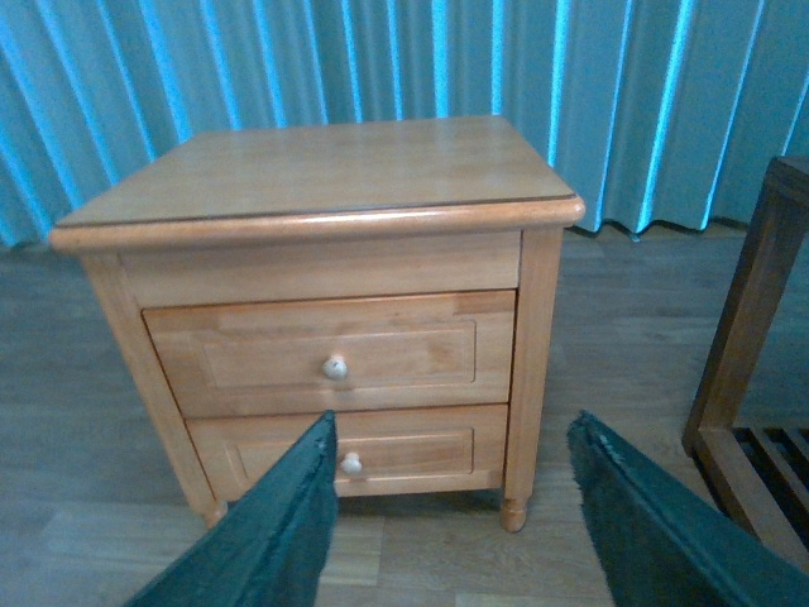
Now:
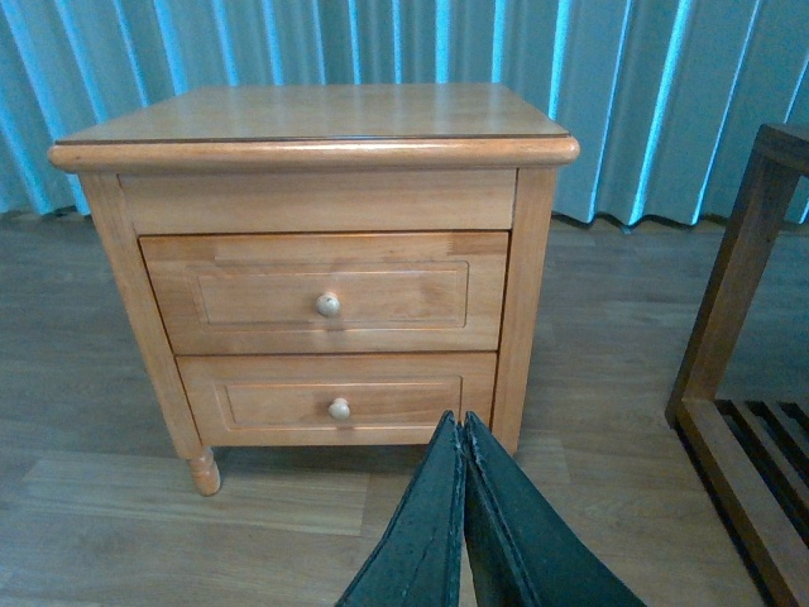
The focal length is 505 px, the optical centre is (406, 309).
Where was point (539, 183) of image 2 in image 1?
[544, 243]
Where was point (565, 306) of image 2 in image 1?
[575, 325]
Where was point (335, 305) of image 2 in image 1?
[342, 369]
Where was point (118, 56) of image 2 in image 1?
[116, 88]
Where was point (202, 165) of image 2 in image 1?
[202, 242]
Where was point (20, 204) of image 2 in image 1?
[28, 236]
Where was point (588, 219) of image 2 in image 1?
[595, 228]
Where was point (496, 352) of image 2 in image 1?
[507, 403]
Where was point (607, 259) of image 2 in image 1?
[616, 272]
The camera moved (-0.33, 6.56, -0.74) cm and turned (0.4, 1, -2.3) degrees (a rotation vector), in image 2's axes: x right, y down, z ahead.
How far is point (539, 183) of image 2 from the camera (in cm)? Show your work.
In image 1: (544, 243)
Lens distortion: small
With the camera's turn undone = (544, 243) rotated by (-0.4, -1, 2.3) degrees = (537, 252)
Parallax in y = 252 − 183 = 69 px
Pixels from centre = 252 − 309 = -57 px
Depth = (focal length × move down − pixels from centre × move ahead) ÷ parallax = (505 × 6.56 − (-57) × (-0.74)) ÷ 69 = (3312.8 − 42.18) ÷ 69 = 3270.62 ÷ 69 = 47.4 cm
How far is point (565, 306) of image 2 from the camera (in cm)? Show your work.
In image 1: (575, 325)
Lens distortion: small
With the camera's turn undone = (575, 325) rotated by (-0.4, -1, 2.3) degrees = (564, 335)
Parallax in y = 335 − 306 = 29 px
Pixels from centre = 335 − 309 = 26 px
Depth = (focal length × move down − pixels from centre × move ahead) ÷ parallax = (505 × 6.56 − 26 × (-0.74)) ÷ 29 = (3312.8 − (-19.24)) ÷ 29 = 3332.04 ÷ 29 = 114.9 cm
